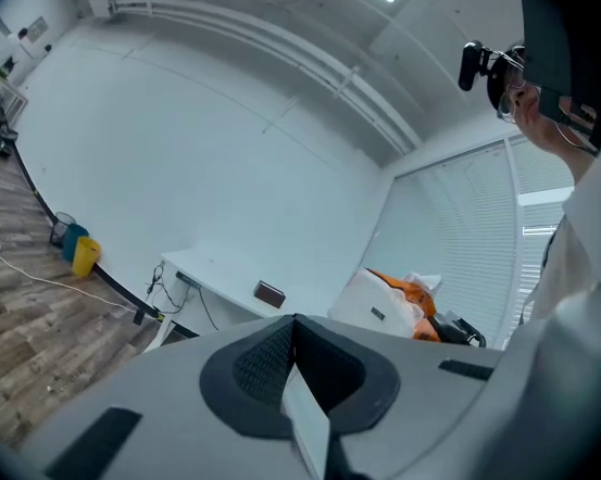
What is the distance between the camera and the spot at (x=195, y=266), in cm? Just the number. 97.0
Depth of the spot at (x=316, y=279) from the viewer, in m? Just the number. 1.764
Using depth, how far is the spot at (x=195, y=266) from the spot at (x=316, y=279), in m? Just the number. 1.214
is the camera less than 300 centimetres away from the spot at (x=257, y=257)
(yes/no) yes
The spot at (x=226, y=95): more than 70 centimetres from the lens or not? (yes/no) yes
